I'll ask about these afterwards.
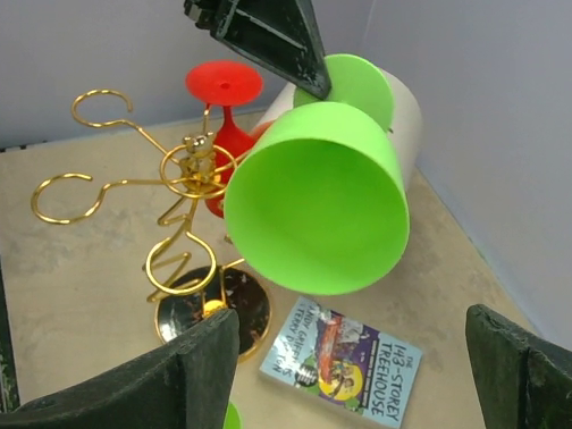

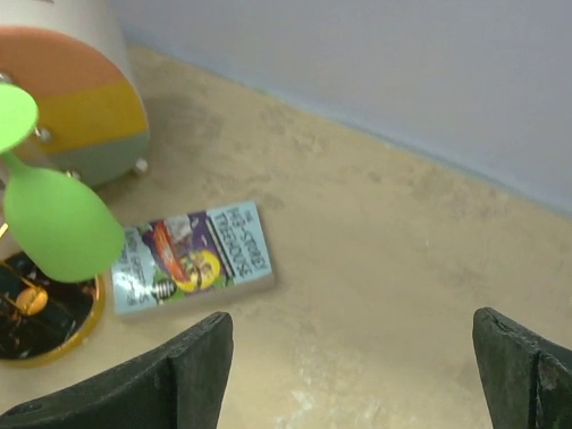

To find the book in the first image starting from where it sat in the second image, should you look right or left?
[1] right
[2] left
1
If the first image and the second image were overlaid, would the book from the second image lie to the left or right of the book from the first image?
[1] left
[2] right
1
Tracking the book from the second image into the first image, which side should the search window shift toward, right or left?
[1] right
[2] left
1
